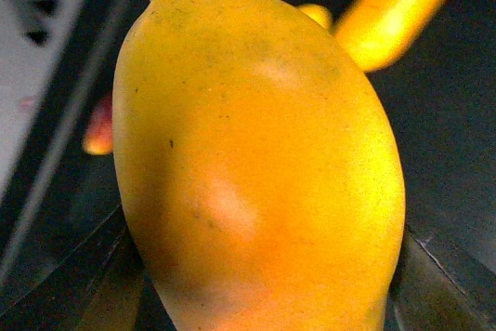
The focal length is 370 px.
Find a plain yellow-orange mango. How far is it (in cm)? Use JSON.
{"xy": [260, 171], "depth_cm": 6.7}
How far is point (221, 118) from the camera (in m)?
0.07
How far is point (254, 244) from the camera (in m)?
0.07
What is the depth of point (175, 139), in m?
0.07
